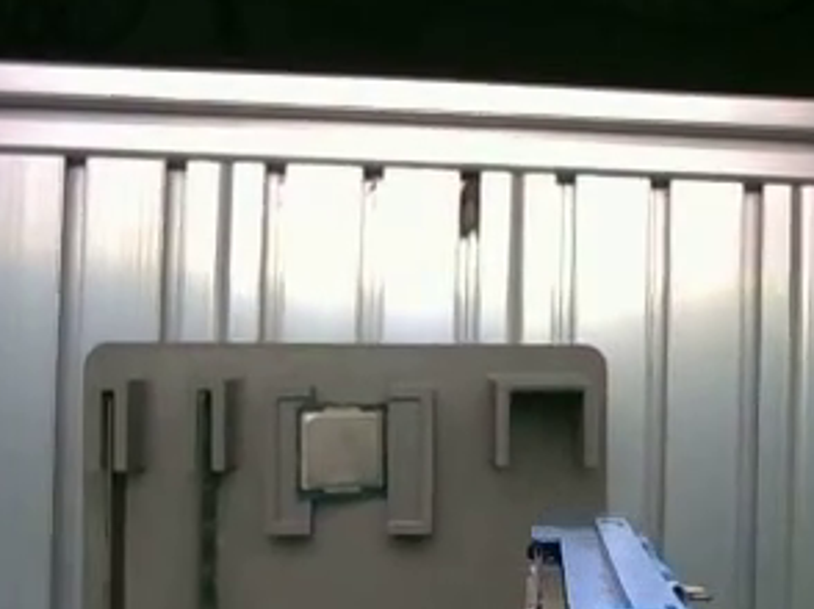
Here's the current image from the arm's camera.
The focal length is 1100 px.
Question: need width of the square silver chip
Report lengths in millimeters.
Answer: 32 millimeters

